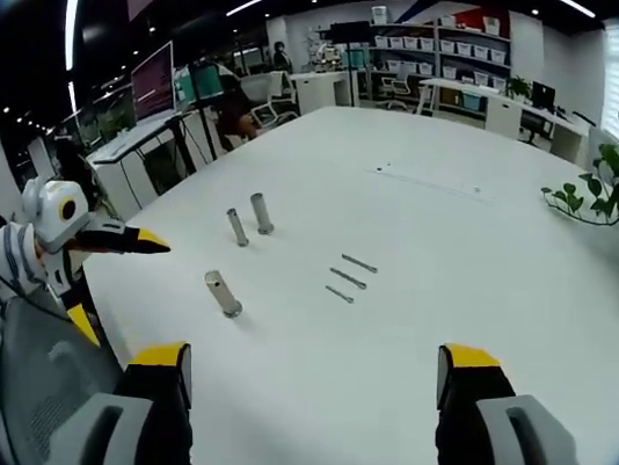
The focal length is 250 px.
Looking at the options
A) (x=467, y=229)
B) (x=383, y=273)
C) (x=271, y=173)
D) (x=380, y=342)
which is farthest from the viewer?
(x=271, y=173)

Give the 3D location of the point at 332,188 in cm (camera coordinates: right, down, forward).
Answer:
(4.4, -8.6, 47.3)

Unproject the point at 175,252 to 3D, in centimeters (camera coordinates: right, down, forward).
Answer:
(-23.4, 3.3, 38.5)

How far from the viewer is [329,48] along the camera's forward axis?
143.55 inches

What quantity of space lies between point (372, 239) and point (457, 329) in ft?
0.577

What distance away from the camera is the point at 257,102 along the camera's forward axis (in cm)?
248.5

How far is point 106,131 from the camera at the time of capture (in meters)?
2.339

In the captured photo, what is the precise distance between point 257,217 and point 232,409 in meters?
0.272

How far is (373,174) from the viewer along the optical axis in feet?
1.631

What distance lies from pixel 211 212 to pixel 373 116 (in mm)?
739

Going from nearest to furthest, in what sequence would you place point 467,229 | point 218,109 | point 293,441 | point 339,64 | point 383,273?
point 293,441 < point 383,273 < point 467,229 < point 218,109 < point 339,64

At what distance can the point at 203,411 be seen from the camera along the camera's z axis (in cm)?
18.4

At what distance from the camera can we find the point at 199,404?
0.190 metres

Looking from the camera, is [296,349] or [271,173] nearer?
[296,349]

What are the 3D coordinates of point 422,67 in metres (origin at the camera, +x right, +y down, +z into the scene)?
(2.249, -3.268, 3.688)

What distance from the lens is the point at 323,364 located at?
0.220 metres

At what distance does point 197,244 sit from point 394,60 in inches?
212.55

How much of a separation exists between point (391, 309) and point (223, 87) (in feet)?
6.688

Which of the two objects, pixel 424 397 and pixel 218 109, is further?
pixel 218 109

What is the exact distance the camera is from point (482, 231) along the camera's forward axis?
0.330 m

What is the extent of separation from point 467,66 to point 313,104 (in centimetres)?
316.0

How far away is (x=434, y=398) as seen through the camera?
17.2 centimetres

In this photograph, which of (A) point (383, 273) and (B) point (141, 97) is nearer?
(A) point (383, 273)
